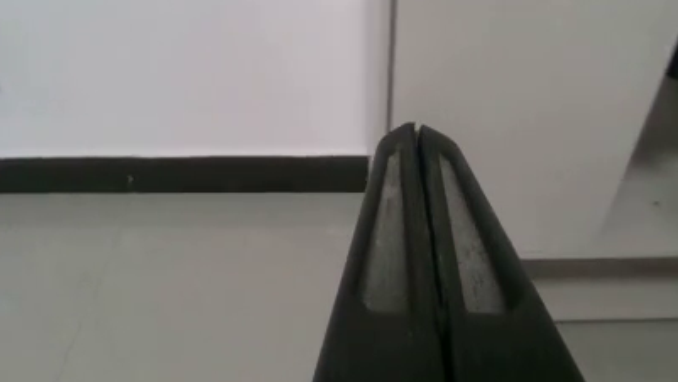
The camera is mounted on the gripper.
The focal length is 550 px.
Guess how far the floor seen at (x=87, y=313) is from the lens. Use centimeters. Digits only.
67.7
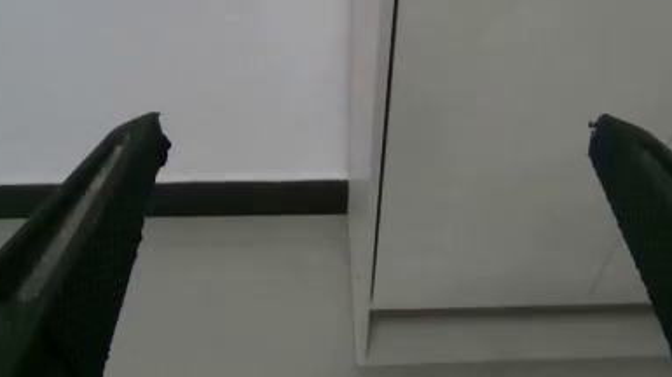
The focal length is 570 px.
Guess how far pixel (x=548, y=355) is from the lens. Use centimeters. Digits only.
70.7
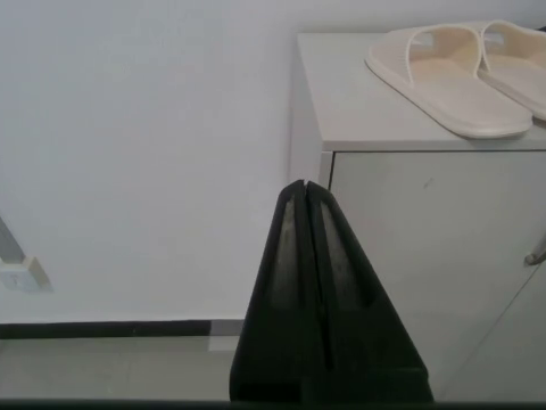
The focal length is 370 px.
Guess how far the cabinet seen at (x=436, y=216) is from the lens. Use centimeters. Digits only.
32.6
